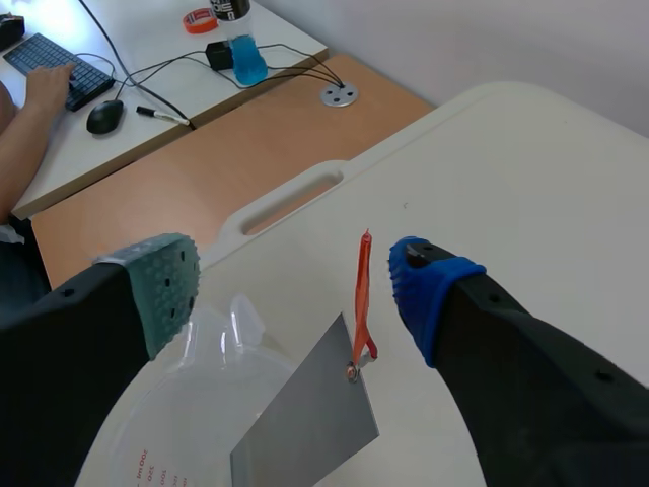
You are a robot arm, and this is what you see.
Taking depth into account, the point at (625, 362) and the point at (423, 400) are 0.127m apart.
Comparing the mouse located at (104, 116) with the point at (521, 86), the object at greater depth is the mouse located at (104, 116).
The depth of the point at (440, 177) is 0.344m.
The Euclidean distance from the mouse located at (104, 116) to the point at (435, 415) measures 0.836m.
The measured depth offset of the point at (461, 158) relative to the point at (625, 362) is 0.112m.
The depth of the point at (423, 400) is 0.244m.
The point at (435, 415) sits 0.238m from the camera.
